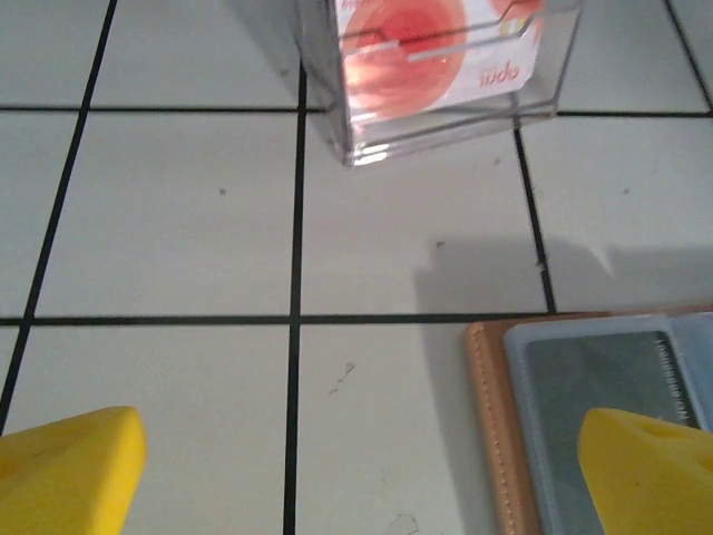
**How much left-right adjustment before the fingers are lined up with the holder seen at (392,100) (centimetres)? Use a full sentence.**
The off-center distance of the holder seen at (392,100) from the gripper centerline is 1.4 cm to the right.

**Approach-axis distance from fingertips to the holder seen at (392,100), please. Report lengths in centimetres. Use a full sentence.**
Projected onto the approach axis, the distance from the fingertips to the holder seen at (392,100) comes to 13.0 cm.

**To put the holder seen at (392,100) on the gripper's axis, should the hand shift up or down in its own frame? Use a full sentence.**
To aim directly at the holder seen at (392,100), the end effector must shift, in its own frame, up.

